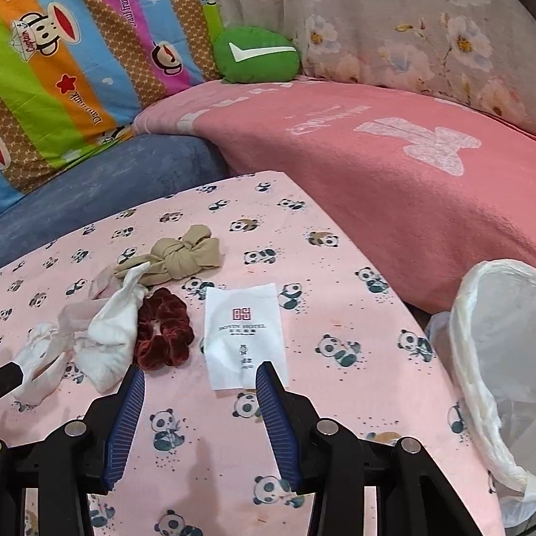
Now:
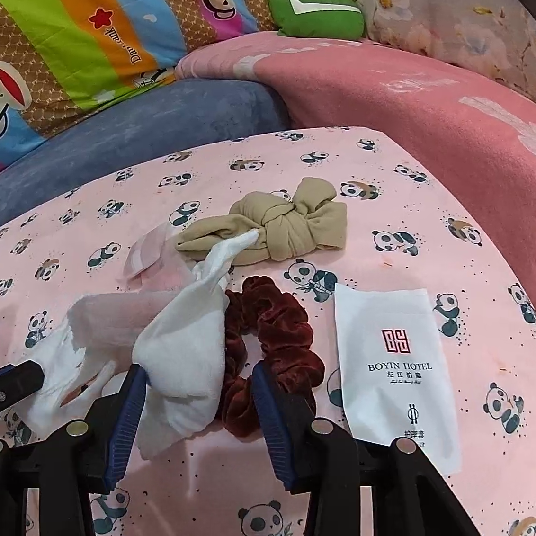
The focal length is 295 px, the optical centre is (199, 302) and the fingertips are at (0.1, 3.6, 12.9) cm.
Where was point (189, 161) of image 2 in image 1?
[133, 217]
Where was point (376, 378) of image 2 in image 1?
[222, 333]
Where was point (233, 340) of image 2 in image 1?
[145, 322]
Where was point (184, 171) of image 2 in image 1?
[129, 225]
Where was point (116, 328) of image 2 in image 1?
[81, 319]
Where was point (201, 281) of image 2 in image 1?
[122, 289]
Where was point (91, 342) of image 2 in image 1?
[68, 330]
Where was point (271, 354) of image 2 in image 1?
[160, 325]
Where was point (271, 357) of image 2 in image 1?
[160, 326]
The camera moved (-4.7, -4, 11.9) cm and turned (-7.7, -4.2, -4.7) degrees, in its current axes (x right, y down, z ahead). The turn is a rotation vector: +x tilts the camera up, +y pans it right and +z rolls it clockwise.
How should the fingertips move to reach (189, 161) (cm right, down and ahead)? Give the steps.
In image 1: (133, 217)
Lens distortion: too large to triangulate
Depth ≈ 30.4 cm
Right of the camera ≈ -1.1 cm
Down from the camera ≈ -15.9 cm
Offset = (right, down, depth) − fingertips = (-1.1, -15.9, 30.4) − (0.1, 3.6, 12.9) = (-1.2, -19.5, 17.5) cm
If I closed now, would that point be between the fingertips? no
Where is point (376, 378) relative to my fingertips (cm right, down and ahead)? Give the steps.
In image 1: (222, 333)
Lens distortion: too large to triangulate
Depth ≈ 11.6 cm
Right of the camera ≈ 8.2 cm
Down from the camera ≈ 3.5 cm
Offset = (right, down, depth) − fingertips = (8.2, 3.5, 11.6) − (0.1, 3.6, 12.9) = (8.1, -0.1, -1.3) cm
If I closed now, would that point be between the fingertips? no
